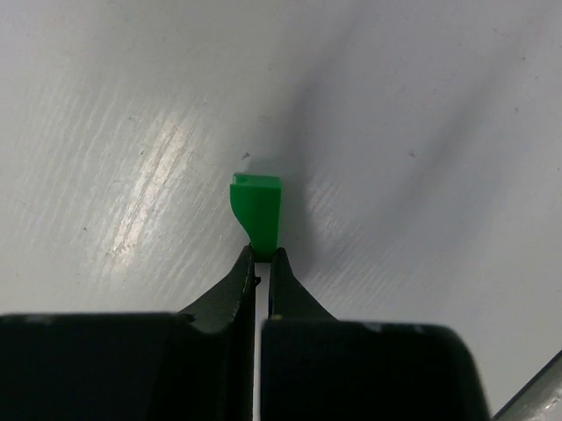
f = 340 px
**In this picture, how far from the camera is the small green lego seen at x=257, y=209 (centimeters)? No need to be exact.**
It's roughly 13 cm from the lens.

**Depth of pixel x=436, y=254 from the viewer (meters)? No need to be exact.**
Approximately 0.16 m.

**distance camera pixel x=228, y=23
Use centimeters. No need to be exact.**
Pixel x=228, y=23 sits about 12 cm away.

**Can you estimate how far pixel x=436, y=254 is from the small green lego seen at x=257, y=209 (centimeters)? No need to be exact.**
That's roughly 9 cm.

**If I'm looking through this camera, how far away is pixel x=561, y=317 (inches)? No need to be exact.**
It's roughly 7 in from the lens.

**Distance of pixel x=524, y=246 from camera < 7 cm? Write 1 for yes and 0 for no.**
0

